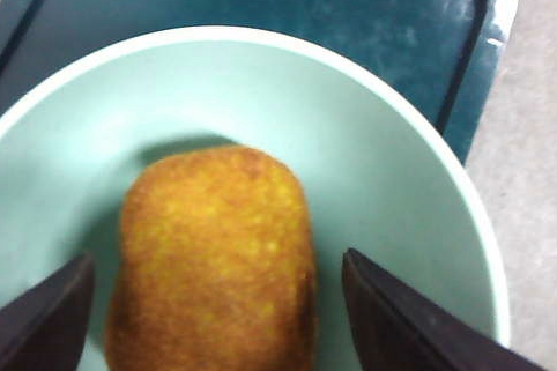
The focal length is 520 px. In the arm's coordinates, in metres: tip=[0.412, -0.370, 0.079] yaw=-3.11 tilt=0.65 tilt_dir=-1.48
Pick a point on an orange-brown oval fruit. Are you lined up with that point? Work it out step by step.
Orange-brown oval fruit: at (215, 280)
Where the gripper would land if it went straight down: (224, 266)
Gap right in the image ~ -0.002 m
Gap up in the image ~ -0.003 m
Image right, in the arm's axes = (cos(yaw), sin(yaw)) = (cos(-3.11), sin(-3.11)) = (-1.000, -0.032)
Image up, in the arm's axes = (-sin(yaw), cos(yaw)) = (0.032, -1.000)
Move = gap right * image right + gap up * image up = -0.002 * (-1.000, -0.032) + (-0.003) * (0.032, -1.000) = (0.002, 0.003) m
New position = tip + move = (0.412, -0.370) + (0.002, 0.003) = (0.414, -0.367) m
Length of the move = sqrt(0.002**2 + 0.003**2) = 0.004 m
Lined up (within 0.02 m)? 0.004 < 0.02, so yes
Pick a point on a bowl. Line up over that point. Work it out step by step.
Bowl: at (398, 186)
Where the gripper would land if it went straight down: (224, 266)
Gap right in the image ~ 0.043 m
Gap up in the image ~ 0.020 m
Image right, in the arm's axes = (cos(yaw), sin(yaw)) = (cos(-3.11), sin(-3.11)) = (-1.000, -0.032)
Image up, in the arm's axes = (-sin(yaw), cos(yaw)) = (0.032, -1.000)
Move = gap right * image right + gap up * image up = 0.043 * (-1.000, -0.032) + 0.020 * (0.032, -1.000) = (-0.042, -0.021) m
New position = tip + move = (0.412, -0.370) + (-0.042, -0.021) = (0.370, -0.391) m
Length of the move = sqrt((-0.042)**2 + (-0.021)**2) = 0.047 m
Lined up to begin with (within 0.02 m)? 0.047 >= 0.02, so no
